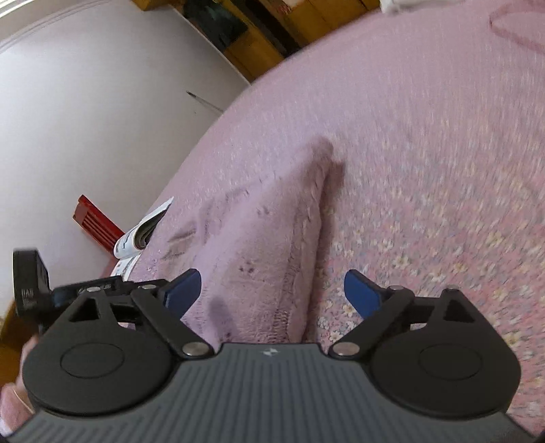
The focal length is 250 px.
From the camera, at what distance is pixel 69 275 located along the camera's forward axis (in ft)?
4.12

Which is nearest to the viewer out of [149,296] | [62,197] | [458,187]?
[149,296]

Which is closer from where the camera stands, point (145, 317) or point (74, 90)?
point (145, 317)

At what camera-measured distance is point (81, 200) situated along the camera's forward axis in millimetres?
1077

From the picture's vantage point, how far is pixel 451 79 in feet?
0.77

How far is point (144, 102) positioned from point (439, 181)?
2.42m

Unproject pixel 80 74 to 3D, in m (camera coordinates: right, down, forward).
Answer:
(-1.663, -1.201, 1.490)

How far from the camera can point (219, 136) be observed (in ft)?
2.79

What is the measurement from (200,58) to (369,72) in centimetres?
291.9

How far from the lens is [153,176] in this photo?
192.6cm

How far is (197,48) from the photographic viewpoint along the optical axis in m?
2.58

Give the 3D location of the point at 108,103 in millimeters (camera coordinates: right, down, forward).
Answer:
(-1396, -930, 1691)

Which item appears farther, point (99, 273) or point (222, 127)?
point (99, 273)

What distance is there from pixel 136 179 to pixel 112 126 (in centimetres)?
51.2

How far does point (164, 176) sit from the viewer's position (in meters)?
2.00

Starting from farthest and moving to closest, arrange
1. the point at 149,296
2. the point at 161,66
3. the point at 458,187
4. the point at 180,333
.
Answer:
1. the point at 161,66
2. the point at 458,187
3. the point at 149,296
4. the point at 180,333

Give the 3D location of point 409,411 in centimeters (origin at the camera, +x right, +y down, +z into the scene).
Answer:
(2.7, 3.9, 3.4)

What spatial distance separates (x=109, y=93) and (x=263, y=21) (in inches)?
74.67

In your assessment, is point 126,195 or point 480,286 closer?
point 480,286

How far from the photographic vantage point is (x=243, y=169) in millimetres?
472

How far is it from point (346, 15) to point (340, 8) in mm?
91

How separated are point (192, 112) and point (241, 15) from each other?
1.25m

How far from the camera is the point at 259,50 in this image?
2.55 meters
